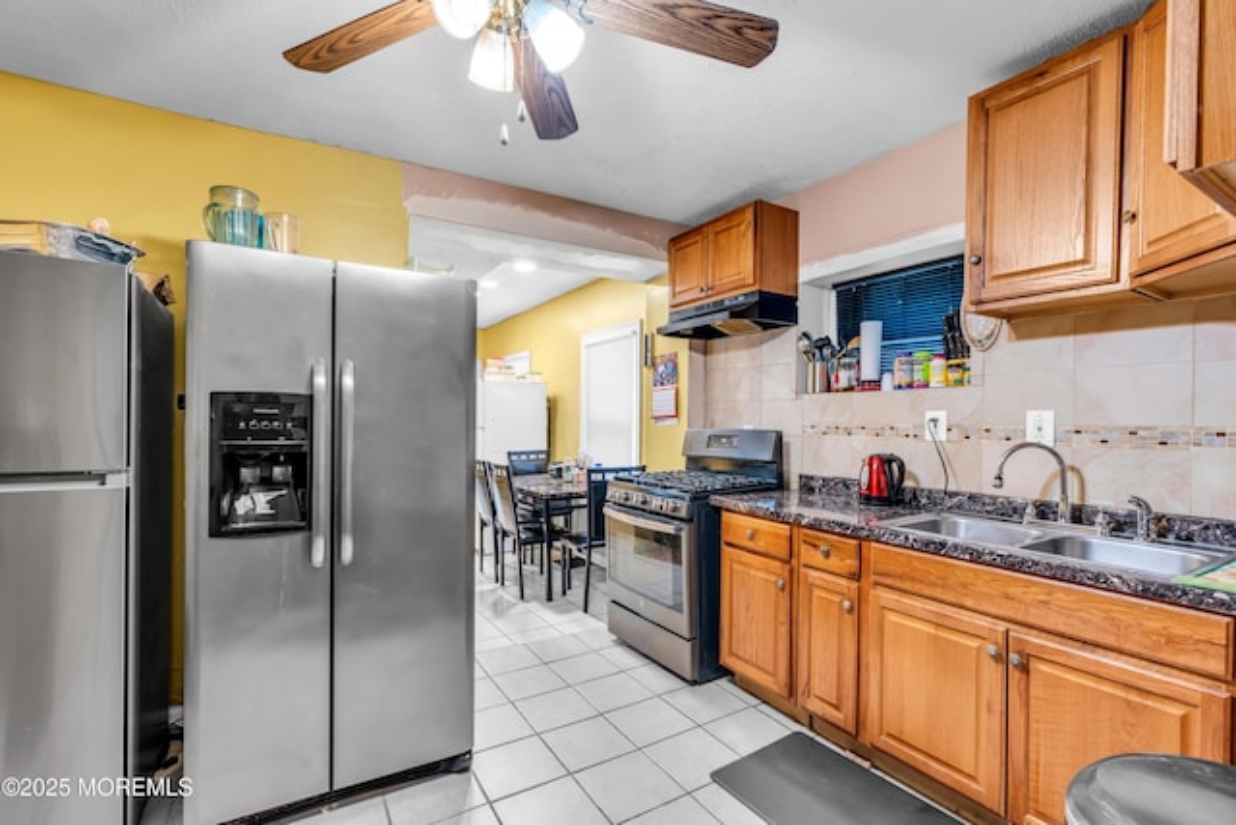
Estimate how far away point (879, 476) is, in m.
2.467
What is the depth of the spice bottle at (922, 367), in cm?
253.8
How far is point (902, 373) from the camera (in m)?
2.604
